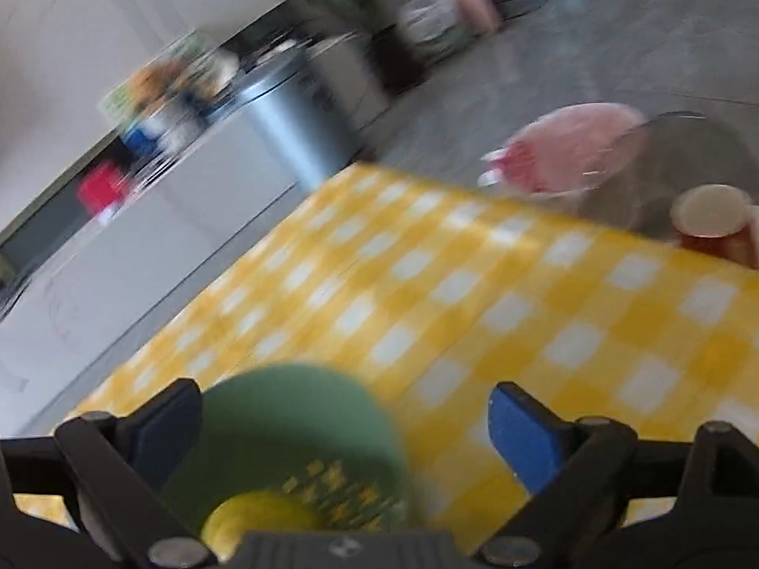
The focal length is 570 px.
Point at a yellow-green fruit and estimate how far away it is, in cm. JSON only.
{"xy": [247, 511], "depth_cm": 25.8}
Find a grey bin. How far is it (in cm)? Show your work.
Location: (293, 108)
Edges: (268, 141), (331, 93)
Apparent span = sqrt((331 - 268)^2 + (141 - 93)^2) = 79 px
Actual span: about 23.0 cm
Depth = focal length * actual span / apparent span = 570 * 23.0 / 79 = 165.9 cm
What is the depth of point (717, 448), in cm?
7.2
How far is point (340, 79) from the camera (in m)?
1.815
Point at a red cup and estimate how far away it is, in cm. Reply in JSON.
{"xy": [714, 218], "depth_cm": 46.4}
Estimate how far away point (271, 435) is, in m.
0.320
